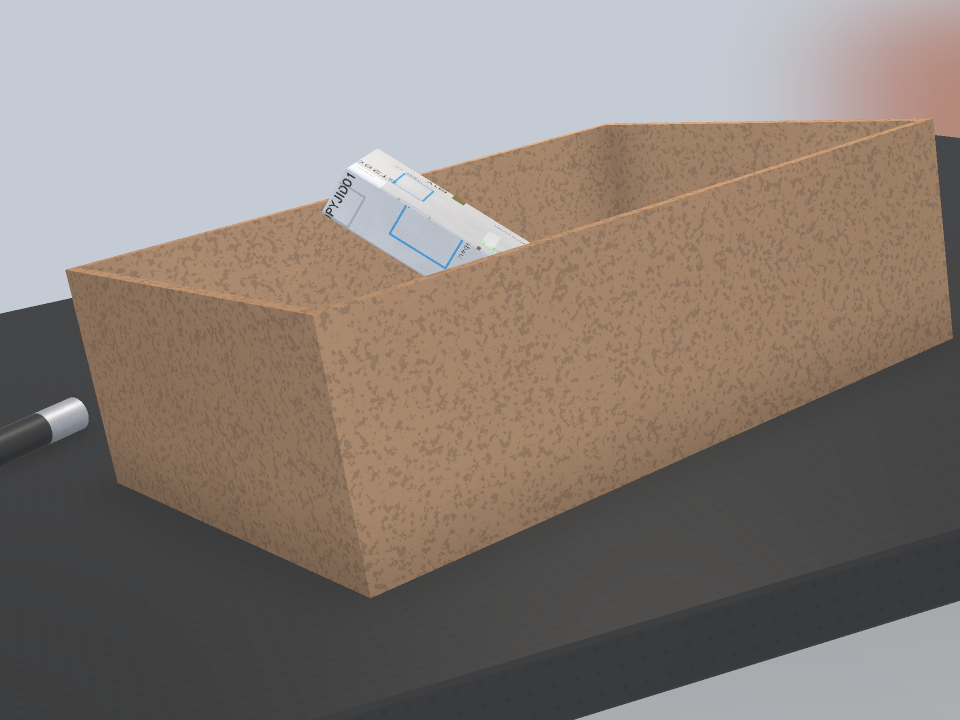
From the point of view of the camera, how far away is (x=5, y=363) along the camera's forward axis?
116.7cm

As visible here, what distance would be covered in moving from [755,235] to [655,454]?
117 mm

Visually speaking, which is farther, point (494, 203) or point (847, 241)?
point (494, 203)

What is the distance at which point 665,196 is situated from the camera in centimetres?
96.3

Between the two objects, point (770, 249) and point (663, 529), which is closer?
point (663, 529)

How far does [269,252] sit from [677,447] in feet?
0.909

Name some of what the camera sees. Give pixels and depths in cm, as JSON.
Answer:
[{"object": "battery", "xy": [41, 429], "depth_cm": 90.6}]

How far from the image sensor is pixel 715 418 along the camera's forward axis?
2.361ft

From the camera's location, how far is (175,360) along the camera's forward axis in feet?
2.320

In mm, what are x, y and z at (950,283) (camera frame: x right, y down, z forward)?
(289, -47, 928)

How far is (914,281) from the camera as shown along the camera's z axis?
2.608 ft

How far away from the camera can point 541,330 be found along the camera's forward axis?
65.1cm

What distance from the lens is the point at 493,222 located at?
0.802 metres

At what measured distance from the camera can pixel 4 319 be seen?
4.415 ft

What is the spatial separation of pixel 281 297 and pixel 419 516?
0.273 meters

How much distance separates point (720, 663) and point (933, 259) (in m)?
0.328

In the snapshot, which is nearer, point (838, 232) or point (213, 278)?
point (838, 232)

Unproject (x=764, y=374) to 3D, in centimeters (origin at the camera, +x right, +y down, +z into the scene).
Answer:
(13.8, 0.7, 73.6)
